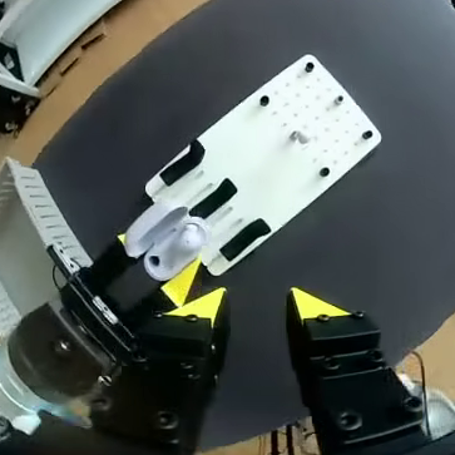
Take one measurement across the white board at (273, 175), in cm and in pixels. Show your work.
Actual size: about 15.7 cm
Endpoints: (224, 117), (301, 209)
Size in the image = sqrt((301 - 224)^2 + (209 - 117)^2) = 120 px
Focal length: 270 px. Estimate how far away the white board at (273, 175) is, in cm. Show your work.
Depth = focal length * actual size / size in the image = 270 * 15.7 / 120 = 35.3 cm
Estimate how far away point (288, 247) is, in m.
0.347
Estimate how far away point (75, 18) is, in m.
0.876
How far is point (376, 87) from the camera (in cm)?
34.1
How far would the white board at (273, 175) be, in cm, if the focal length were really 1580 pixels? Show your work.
Depth = focal length * actual size / size in the image = 1580 * 15.7 / 120 = 206.7 cm
